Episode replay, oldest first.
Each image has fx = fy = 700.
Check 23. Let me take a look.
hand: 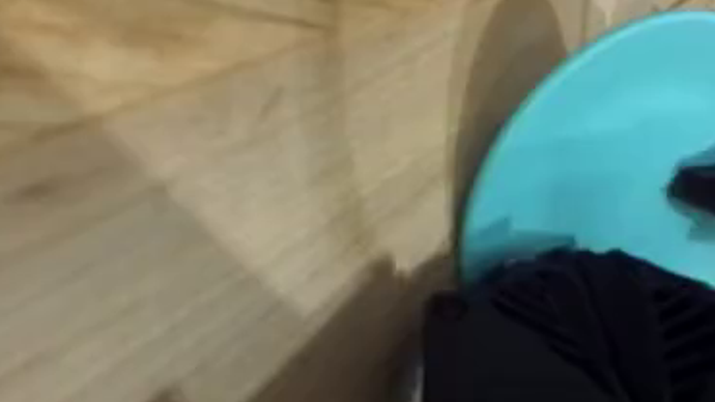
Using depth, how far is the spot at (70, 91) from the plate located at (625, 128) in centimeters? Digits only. 14.5
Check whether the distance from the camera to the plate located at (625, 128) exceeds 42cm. No.
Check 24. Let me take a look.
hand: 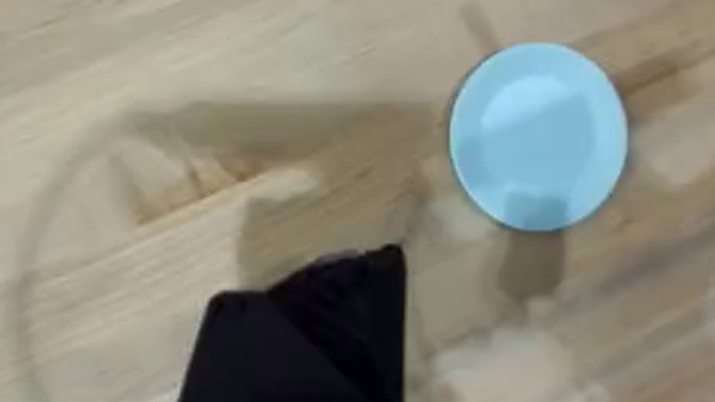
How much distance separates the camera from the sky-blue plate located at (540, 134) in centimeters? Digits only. 42.7
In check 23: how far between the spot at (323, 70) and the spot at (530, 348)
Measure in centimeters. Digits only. 7.2
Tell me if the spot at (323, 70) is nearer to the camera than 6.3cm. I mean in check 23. No.
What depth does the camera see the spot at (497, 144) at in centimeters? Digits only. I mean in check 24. 42.3
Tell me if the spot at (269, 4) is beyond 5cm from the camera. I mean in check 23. Yes.
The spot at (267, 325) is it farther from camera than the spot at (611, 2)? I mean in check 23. No.
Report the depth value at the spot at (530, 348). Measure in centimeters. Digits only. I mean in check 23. 14.8
